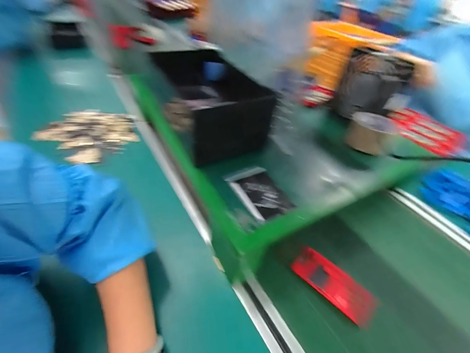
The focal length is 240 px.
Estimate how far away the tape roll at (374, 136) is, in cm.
50.2
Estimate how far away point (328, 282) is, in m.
0.391
